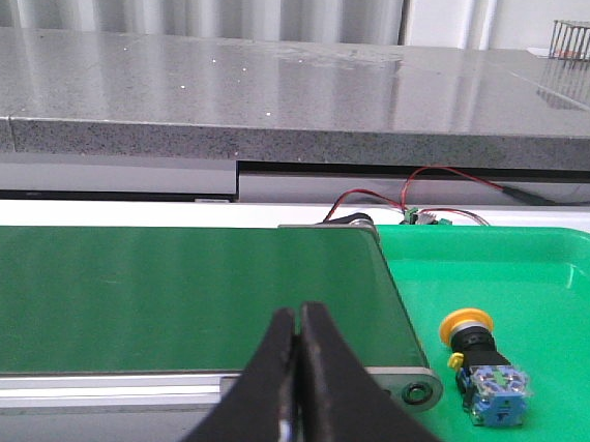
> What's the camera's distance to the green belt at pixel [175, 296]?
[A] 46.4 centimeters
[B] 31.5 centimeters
B
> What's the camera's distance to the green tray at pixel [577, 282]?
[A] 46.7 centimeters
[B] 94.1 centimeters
A
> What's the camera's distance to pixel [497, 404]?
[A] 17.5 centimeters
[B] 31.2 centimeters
B
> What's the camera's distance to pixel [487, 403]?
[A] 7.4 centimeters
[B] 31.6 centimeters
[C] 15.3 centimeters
B
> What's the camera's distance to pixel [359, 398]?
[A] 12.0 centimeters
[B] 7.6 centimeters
B
